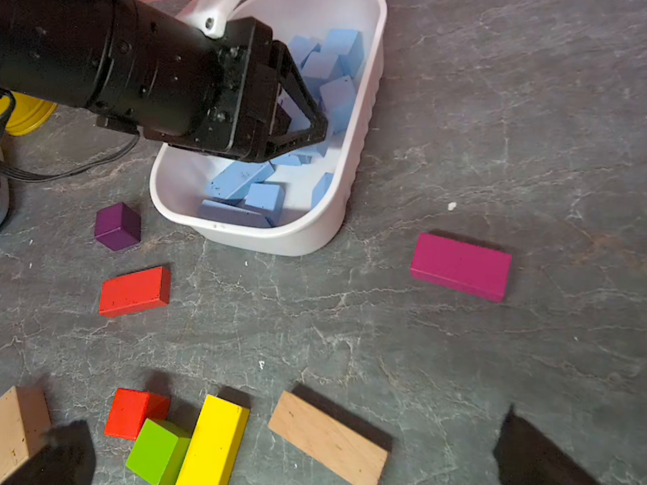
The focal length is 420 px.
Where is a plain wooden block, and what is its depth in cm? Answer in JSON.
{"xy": [340, 449], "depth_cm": 25.3}
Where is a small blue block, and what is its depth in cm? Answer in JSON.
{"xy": [266, 195], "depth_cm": 35.7}
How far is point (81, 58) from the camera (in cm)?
17.5
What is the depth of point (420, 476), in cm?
24.6
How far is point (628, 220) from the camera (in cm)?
27.5
